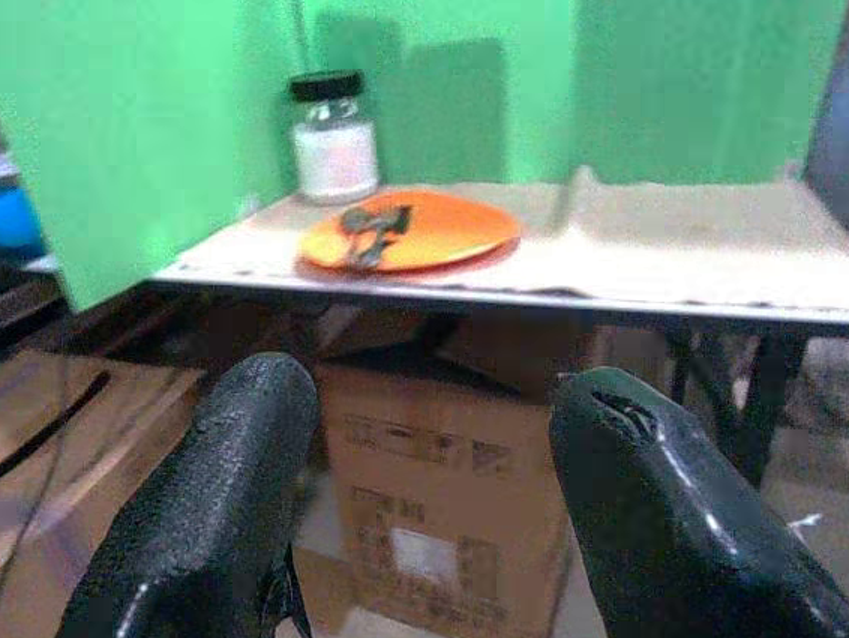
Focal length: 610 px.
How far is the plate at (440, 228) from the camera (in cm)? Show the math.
Actual size ≈ 22.2 cm
Edges: (302, 236), (519, 224)
Size in the image = sqrt((519 - 302)^2 + (236 - 224)^2) = 217 px
Depth = focal length * actual size / size in the image = 610 * 22.2 / 217 = 62.4 cm
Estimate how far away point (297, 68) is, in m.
0.797
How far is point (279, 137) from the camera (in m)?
0.779
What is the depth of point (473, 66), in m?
0.738
